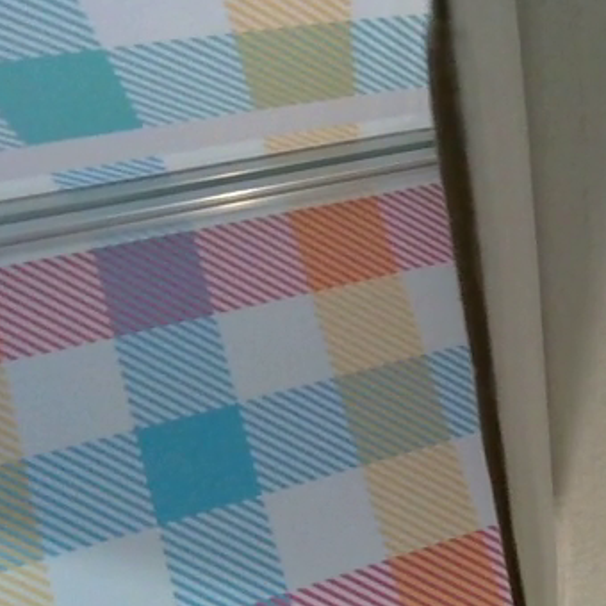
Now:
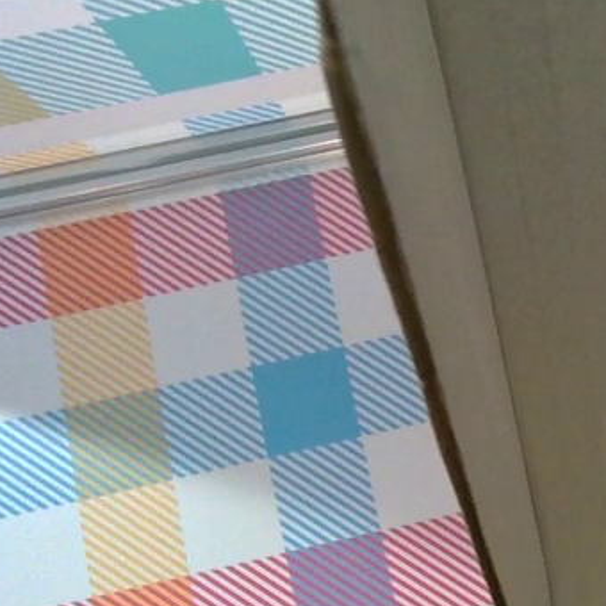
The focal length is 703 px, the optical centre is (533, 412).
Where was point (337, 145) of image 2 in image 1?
[223, 200]
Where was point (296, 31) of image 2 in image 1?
[183, 85]
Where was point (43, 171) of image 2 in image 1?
out of view
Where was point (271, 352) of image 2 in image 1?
[157, 412]
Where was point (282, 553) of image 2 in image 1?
out of view
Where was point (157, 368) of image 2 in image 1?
[23, 437]
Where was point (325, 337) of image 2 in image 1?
[217, 394]
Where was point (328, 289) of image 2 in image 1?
[218, 345]
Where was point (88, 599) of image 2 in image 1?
out of view
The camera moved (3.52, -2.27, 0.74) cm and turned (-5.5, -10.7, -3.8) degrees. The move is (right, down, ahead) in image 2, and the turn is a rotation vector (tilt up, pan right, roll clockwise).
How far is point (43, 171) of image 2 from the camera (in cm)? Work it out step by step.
In image 1: out of view, so can't triangulate
Depth by eye ≈ 63.9 cm
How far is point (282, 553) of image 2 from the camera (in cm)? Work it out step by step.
In image 1: out of view, so can't triangulate
Depth by eye ≈ 62.8 cm
